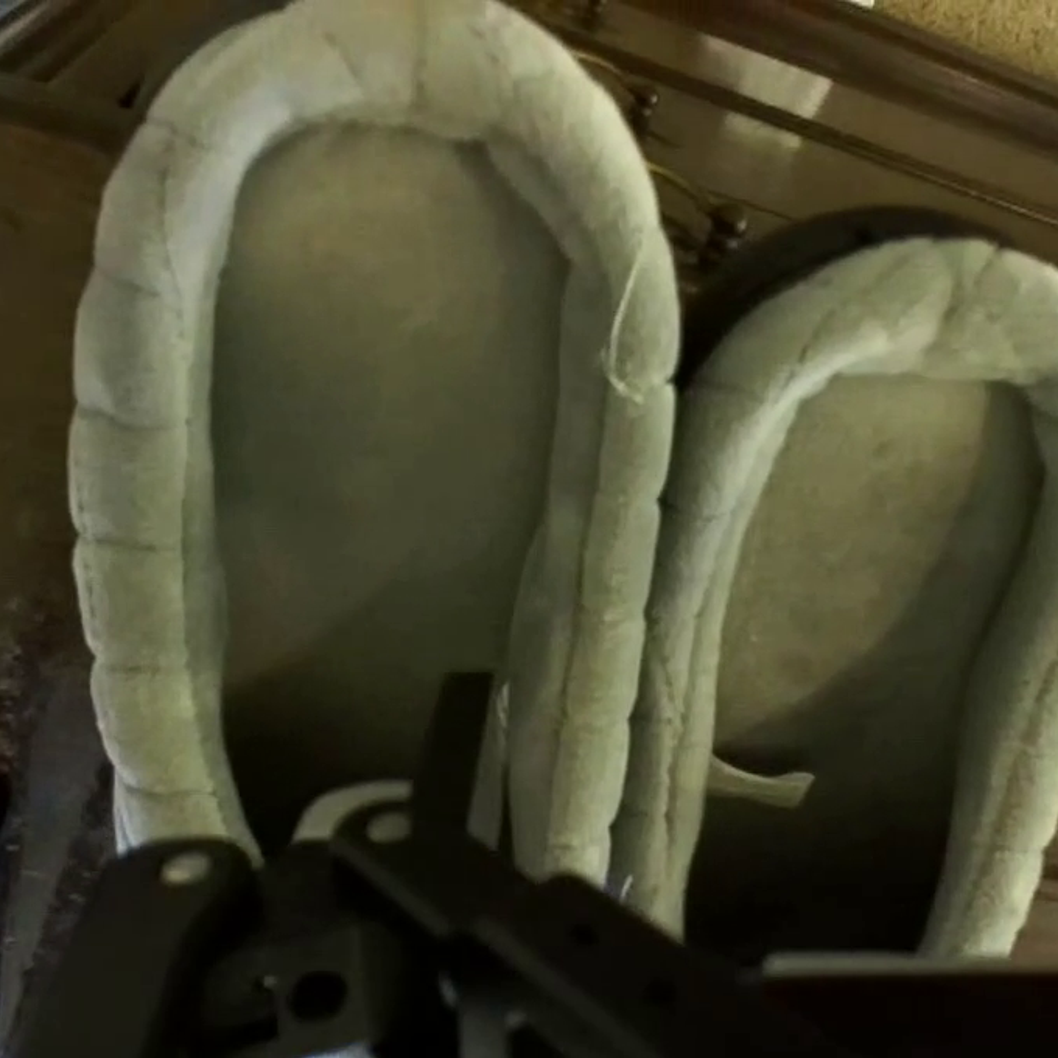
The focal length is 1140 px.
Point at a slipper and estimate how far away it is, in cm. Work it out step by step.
Position in the image: (377, 313)
Edges: (76, 406), (667, 449)
Span in pixels = √((667 - 76)² + (449 - 406)²) = 593 px
Real span ≈ 8.3 cm
Distance from the camera = focal length · real span / span in pixels = 1140 · 8.3 / 593 = 16.0 cm
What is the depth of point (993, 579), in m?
0.21
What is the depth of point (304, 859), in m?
0.12
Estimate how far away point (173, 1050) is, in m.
0.09
